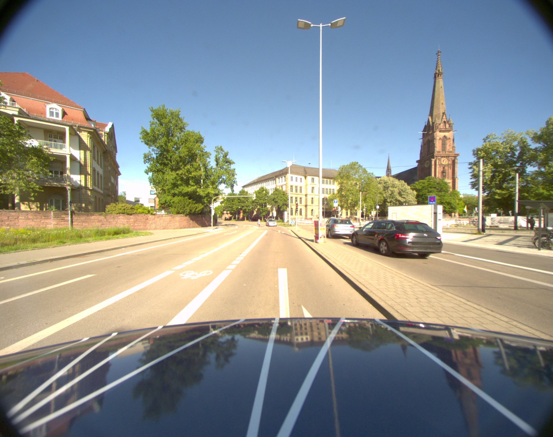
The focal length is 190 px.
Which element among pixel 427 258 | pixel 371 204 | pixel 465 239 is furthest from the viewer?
pixel 371 204

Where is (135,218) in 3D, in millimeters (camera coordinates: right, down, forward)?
(-17911, -266, 24513)

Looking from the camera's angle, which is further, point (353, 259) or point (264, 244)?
point (264, 244)

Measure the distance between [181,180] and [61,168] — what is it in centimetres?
1626

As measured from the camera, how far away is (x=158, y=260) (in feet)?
27.5

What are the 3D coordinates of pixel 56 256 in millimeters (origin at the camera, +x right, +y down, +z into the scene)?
(-10392, 1668, 9106)

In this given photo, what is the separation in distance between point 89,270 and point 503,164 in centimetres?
6398

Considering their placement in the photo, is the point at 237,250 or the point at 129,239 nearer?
the point at 237,250

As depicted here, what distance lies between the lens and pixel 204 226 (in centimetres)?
3653

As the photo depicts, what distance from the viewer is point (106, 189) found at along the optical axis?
39657 millimetres

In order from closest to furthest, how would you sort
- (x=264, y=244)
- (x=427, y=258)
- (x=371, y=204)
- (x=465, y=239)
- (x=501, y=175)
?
(x=427, y=258) → (x=264, y=244) → (x=465, y=239) → (x=501, y=175) → (x=371, y=204)

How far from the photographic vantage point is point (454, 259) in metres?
8.23

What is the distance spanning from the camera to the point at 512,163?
4117cm

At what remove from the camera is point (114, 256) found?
31.9ft

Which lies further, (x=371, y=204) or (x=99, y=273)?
(x=371, y=204)

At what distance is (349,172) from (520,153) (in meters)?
36.6

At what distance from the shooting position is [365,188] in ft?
202

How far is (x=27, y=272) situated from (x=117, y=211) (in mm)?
19233

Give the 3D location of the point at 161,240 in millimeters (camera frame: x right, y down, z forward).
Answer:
(-9298, 1600, 15497)

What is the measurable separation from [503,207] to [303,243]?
5618cm

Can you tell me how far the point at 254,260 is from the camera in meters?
8.07

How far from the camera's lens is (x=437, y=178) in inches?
3147

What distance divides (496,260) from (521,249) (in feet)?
16.6
